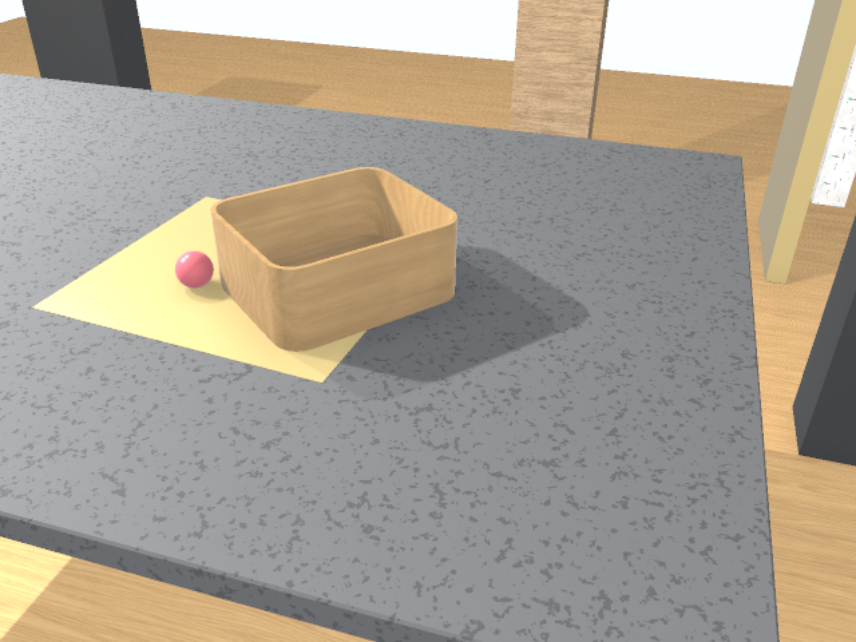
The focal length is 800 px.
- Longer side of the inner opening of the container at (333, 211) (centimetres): 19.9 centimetres
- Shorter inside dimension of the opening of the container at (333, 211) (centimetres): 17.0 centimetres
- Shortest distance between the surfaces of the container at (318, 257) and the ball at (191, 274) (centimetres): 0.6 centimetres
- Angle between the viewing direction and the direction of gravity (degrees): 57°
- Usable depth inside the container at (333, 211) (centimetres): 8.4 centimetres
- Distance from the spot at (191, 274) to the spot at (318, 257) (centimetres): 14.6 centimetres
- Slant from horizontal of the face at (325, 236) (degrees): 90°
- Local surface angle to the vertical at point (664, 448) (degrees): 90°
